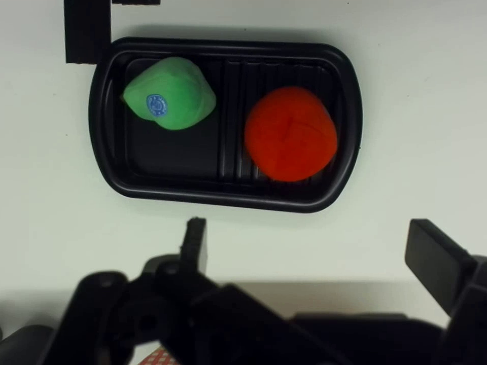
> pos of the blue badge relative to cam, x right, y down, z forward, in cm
[-6.6, -6.9, 31.6]
